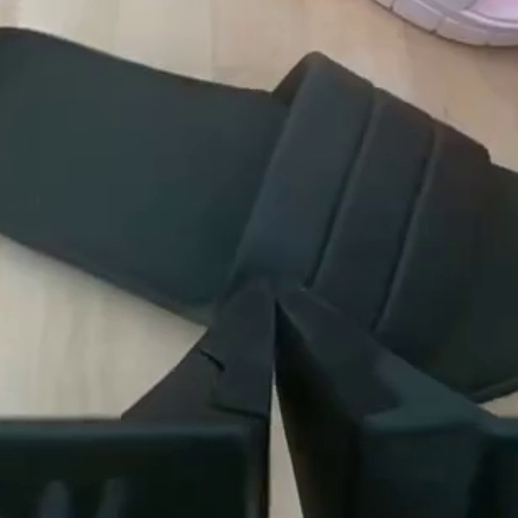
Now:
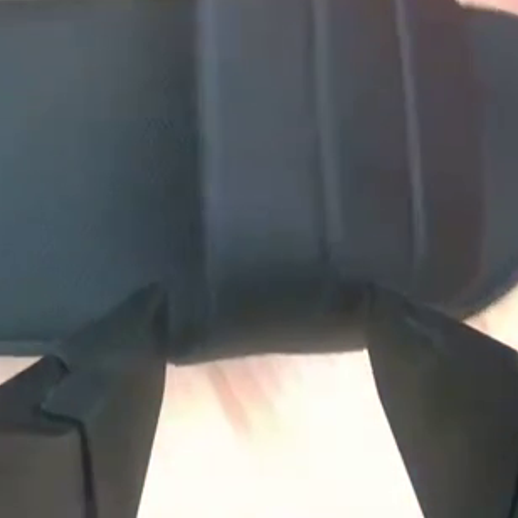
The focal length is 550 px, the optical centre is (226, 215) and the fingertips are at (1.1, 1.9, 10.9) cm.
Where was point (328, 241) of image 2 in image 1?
[317, 275]
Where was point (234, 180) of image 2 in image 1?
[271, 212]
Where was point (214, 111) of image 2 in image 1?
[274, 170]
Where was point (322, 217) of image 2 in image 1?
[319, 258]
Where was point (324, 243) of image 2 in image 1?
[314, 275]
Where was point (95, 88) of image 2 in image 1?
[226, 147]
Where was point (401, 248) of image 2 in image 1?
[373, 304]
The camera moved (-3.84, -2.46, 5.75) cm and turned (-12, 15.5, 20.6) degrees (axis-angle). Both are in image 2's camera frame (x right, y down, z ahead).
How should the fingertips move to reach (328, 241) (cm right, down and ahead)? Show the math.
In image 1: (317, 275)
Lens distortion: small
With the camera's turn undone = (317, 275) rotated by (12, -15.5, -20.6) degrees = (164, 152)
Parallax in x = 164 - 328 = -164 px
Pixels from centre = 164 - 226 = -62 px
Depth = (focal length * move right - pixels from centre * move ahead) / parallax = (550 * (-3.84) - (-62) * 5.75) / (-164) = (-2112 - (-356.5)) / (-164) = -1755.5 / (-164) = 10.7 cm
Right of the camera = (x - centre x) * depth / focal length = (328 - 226) * 10.7 / 550 = 2.0 cm
Down from the camera = (y - centre y) * depth / focal length = (241 - 215) * 10.7 / 550 = 0.5 cm
Offset = (right, down, depth) - fingertips = (2.0, 0.5, 10.7) - (1.1, 1.9, 10.9) = (0.9, -1.4, -0.2) cm
Is that point where the fingertips would close? maybe
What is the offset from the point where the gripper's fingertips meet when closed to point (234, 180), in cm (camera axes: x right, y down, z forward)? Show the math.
In image 1: (271, 212)
Lens distortion: small
With the camera's turn undone = (271, 212) rotated by (12, -15.5, -20.6) degrees = (97, 107)
Parallax in x = 97 - 234 = -137 px
Pixels from centre = 97 - 226 = -129 px
Depth = (focal length * move right - pixels from centre * move ahead) / parallax = (550 * (-3.84) - (-129) * 5.75) / (-137) = (-2112 - (-741.75)) / (-137) = -1370.25 / (-137) = 10.0 cm
Right of the camera = (x - centre x) * depth / focal length = (234 - 226) * 10.0 / 550 = 0.1 cm
Down from the camera = (y - centre y) * depth / focal length = (180 - 215) * 10.0 / 550 = -0.6 cm
Offset = (right, down, depth) - fingertips = (0.1, -0.6, 10.0) - (1.1, 1.9, 10.9) = (-1.0, -2.5, -0.9) cm
Is that point where the fingertips would close? no
